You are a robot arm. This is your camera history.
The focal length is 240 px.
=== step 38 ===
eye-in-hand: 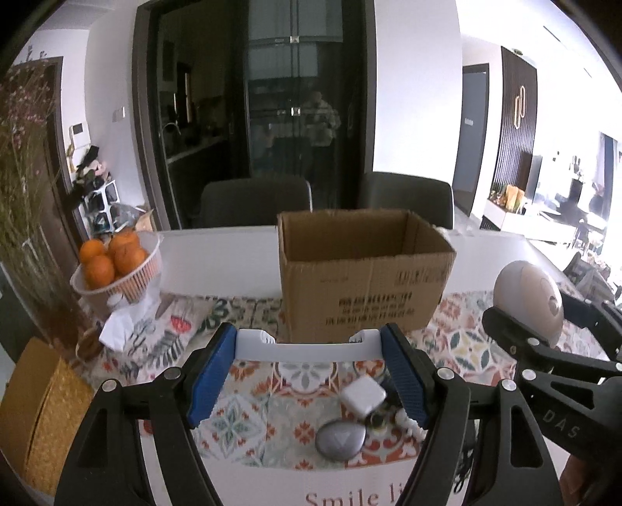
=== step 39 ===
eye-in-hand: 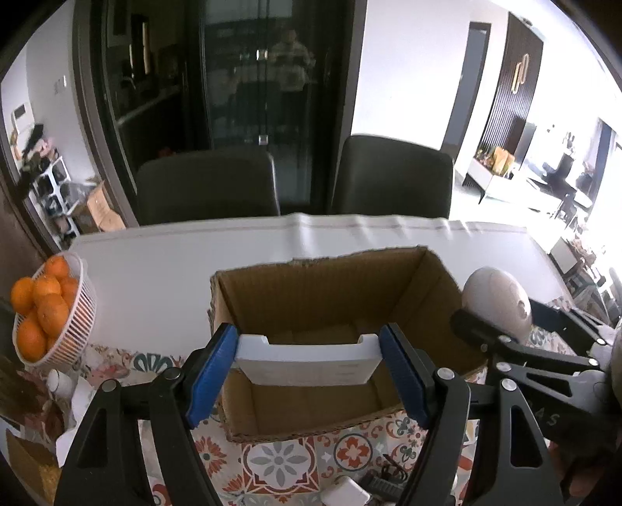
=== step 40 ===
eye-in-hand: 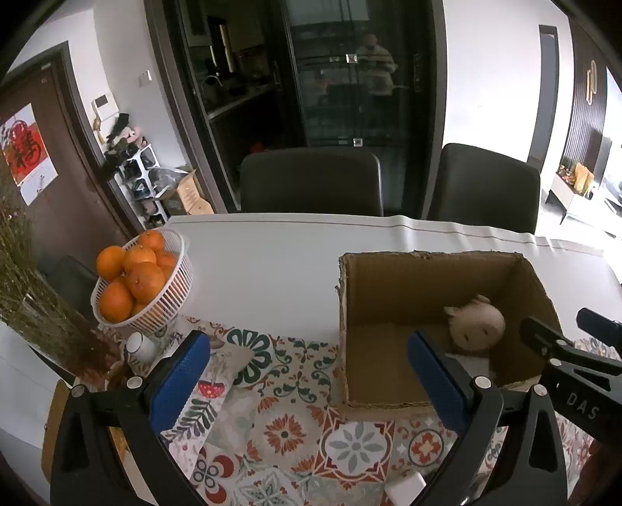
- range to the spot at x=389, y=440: 22.9 cm
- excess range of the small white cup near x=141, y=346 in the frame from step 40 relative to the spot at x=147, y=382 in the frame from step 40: 22.0 cm
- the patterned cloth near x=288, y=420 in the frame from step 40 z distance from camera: 26.5 cm
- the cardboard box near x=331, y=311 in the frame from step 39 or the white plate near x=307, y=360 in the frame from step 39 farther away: The cardboard box
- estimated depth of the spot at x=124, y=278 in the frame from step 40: 33.9 cm
